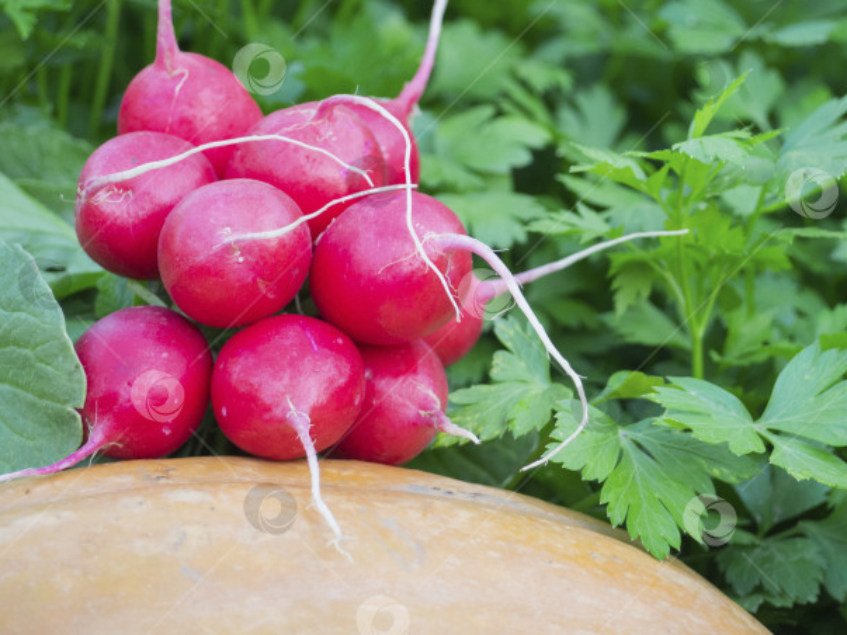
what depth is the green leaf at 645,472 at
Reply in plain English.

The green leaf at 645,472 sits 323 millimetres from the camera.

